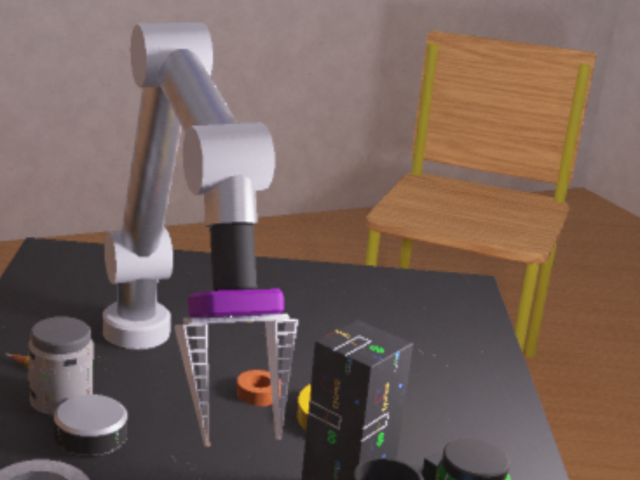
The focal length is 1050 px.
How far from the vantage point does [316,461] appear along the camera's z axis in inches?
43.43

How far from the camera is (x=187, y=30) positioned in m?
1.172

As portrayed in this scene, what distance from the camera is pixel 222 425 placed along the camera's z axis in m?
1.269

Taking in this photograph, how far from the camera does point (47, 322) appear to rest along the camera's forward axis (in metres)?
1.251

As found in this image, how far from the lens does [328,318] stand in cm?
155.7

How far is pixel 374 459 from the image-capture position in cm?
104.9

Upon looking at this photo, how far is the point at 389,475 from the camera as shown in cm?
105.7

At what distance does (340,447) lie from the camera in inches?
42.36

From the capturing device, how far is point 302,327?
1.524 m
